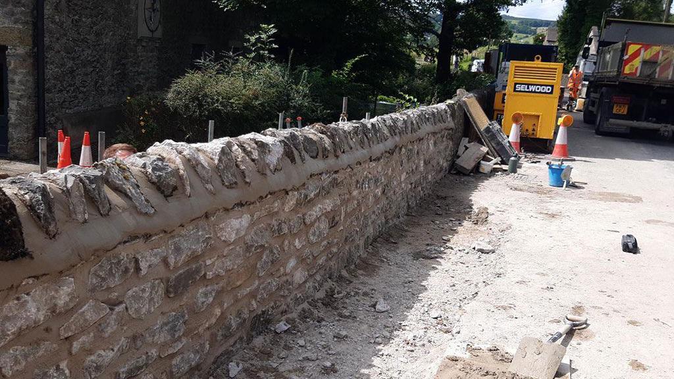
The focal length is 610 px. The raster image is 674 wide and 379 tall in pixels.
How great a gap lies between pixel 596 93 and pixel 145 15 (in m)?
13.6

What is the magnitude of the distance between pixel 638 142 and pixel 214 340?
617 inches

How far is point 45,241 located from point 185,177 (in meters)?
0.96

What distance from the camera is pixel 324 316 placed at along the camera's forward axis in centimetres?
461

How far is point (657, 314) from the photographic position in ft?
16.7

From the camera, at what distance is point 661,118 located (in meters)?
16.0

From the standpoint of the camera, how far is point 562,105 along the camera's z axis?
2603cm

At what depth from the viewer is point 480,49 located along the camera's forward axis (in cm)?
4741

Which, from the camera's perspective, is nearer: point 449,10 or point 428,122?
point 428,122

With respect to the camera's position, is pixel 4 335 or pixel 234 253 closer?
pixel 4 335

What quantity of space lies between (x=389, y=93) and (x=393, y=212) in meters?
9.78

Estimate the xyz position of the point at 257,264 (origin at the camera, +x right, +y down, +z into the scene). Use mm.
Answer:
(-507, 478, 3885)

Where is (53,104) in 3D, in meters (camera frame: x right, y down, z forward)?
(-5.36, -1.60, 11.58)

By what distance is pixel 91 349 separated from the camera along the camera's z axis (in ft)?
8.31

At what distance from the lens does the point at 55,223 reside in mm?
2283

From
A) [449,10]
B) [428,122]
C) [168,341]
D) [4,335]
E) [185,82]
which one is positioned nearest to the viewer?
[4,335]

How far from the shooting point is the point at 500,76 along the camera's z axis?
53.3ft

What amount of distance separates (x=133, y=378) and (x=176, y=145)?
120cm

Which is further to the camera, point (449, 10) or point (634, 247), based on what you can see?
point (449, 10)

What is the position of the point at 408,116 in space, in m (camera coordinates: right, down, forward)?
(0.89, -0.92, 7.67)

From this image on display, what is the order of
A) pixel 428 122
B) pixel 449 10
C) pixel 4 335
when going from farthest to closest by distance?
pixel 449 10 > pixel 428 122 > pixel 4 335

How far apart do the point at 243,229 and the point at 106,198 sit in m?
1.17

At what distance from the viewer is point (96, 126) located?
12.8m
